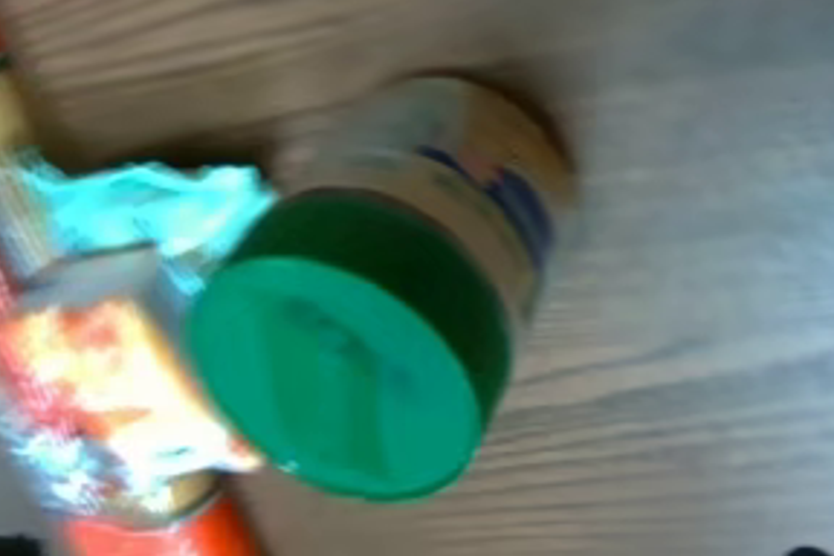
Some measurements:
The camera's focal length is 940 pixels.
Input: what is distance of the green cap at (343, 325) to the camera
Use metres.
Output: about 0.180 metres
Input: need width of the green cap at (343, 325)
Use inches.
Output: about 2.4 inches
